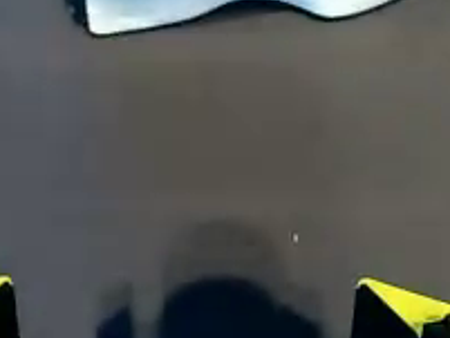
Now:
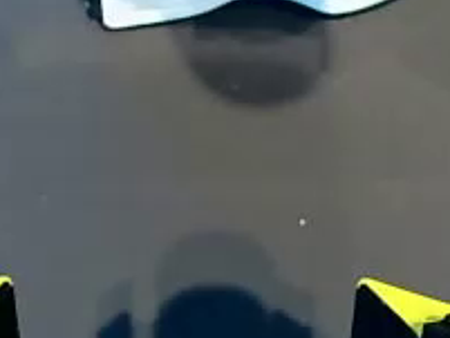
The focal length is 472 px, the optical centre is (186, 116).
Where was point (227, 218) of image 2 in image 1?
[220, 231]
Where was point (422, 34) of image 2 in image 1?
[425, 37]
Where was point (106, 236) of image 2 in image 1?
[95, 249]
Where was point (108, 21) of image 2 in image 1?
[94, 26]
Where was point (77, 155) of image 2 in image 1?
[65, 166]
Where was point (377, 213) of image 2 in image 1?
[376, 226]
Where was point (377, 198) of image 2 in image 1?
[377, 210]
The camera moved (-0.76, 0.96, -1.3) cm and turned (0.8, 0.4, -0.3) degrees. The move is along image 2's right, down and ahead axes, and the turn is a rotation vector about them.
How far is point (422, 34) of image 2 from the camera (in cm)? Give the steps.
Match in image 1: (425, 37)
Lens distortion: too large to triangulate
Depth: about 30.9 cm
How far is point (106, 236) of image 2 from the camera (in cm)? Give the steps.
Match in image 1: (95, 249)
Lens distortion: too large to triangulate
Depth: about 28.2 cm
